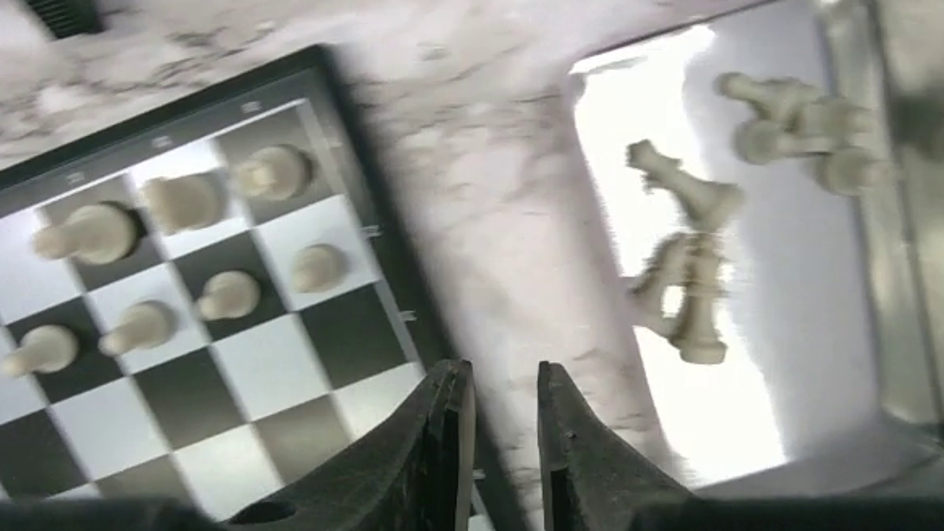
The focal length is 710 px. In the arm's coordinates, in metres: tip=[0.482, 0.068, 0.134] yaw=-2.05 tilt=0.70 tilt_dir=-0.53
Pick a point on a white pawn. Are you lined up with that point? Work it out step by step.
White pawn: at (46, 352)
Going straight down, the gripper lands at: (505, 286)
Error right in the image ≈ -0.156 m
Error up in the image ≈ -0.016 m
Image right, in the arm's axes = (cos(yaw), sin(yaw)) = (cos(-2.05), sin(-2.05)) = (-0.461, -0.887)
Image up, in the arm's axes = (-sin(yaw), cos(yaw)) = (0.887, -0.461)
Move = error right × image right + error up × image up = -0.156 × (-0.461, -0.887) + (-0.016) × (0.887, -0.461) = (0.058, 0.146) m
Goal = tip + move = (0.482, 0.068) + (0.058, 0.146) = (0.540, 0.214) m
Distance to move = √(0.058² + 0.146²) = 0.157 m
Lined up (within 0.02 m)? 0.157 ≥ 0.02, so no
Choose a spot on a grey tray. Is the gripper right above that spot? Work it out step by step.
Grey tray: at (855, 400)
Going straight down, the gripper lands at: (505, 286)
Error right in the image ≈ 0.137 m
Error up in the image ≈ -0.048 m
Image right, in the arm's axes = (cos(yaw), sin(yaw)) = (cos(-2.05), sin(-2.05)) = (-0.461, -0.887)
Image up, in the arm's axes = (-sin(yaw), cos(yaw)) = (0.887, -0.461)
Move = error right × image right + error up × image up = 0.137 × (-0.461, -0.887) + (-0.048) × (0.887, -0.461) = (-0.106, -0.099) m
Goal = tip + move = (0.482, 0.068) + (-0.106, -0.099) = (0.376, -0.031) m
Distance to move = √((-0.106)² + (-0.099)²) = 0.145 m
Lined up (within 0.02 m)? 0.145 ≥ 0.02, so no
